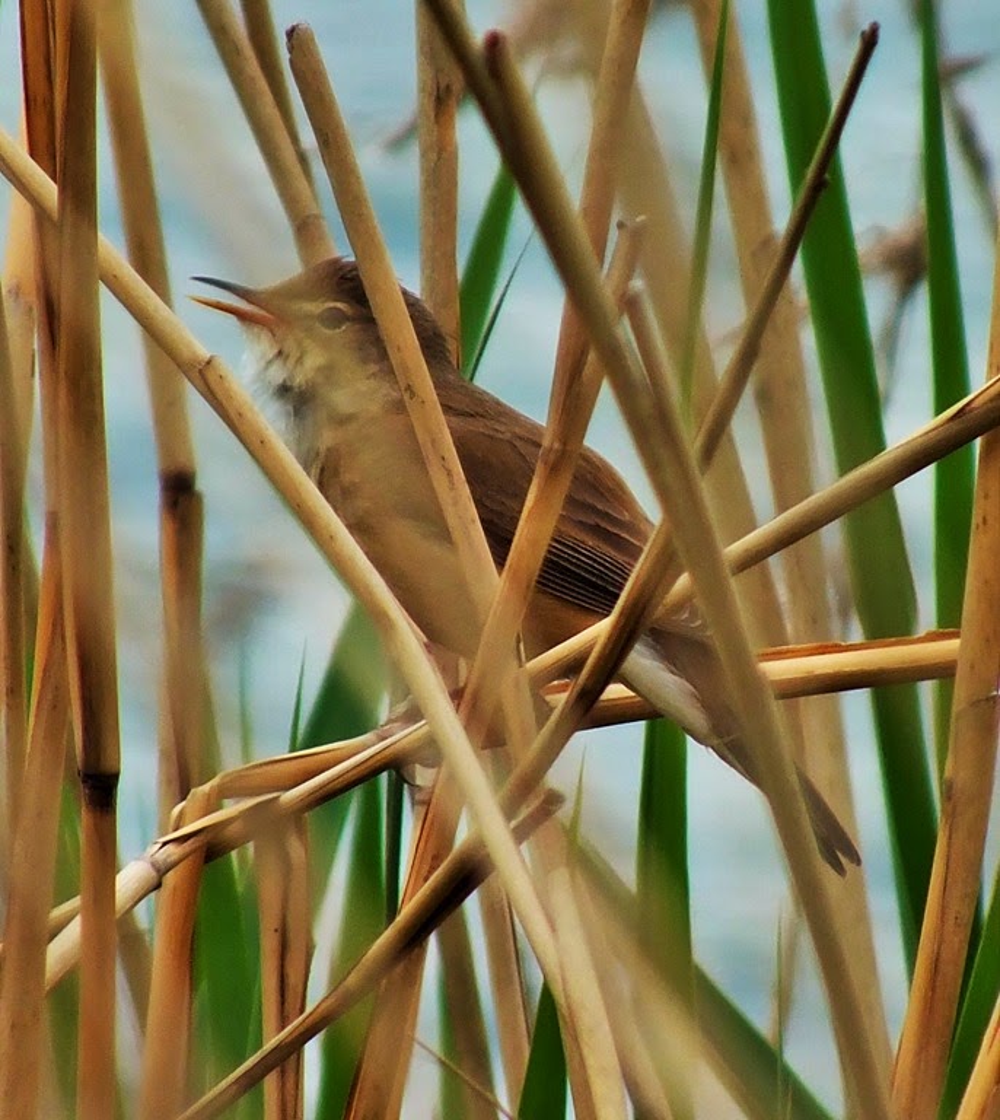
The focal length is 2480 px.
true length of the small brown bird at pixel (x=499, y=480) (metres): 0.128
the small brown bird at pixel (x=499, y=480) distance from lens (metres): 0.388
